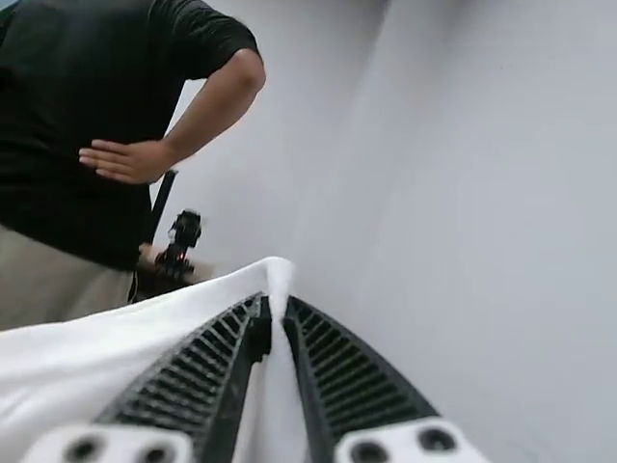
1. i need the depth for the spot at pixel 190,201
168.3 centimetres
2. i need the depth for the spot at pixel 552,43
105.3 centimetres
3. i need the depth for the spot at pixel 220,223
171.4 centimetres
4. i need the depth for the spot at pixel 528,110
105.0 centimetres
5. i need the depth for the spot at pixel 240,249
173.4 centimetres
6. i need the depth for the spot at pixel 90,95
71.6 centimetres
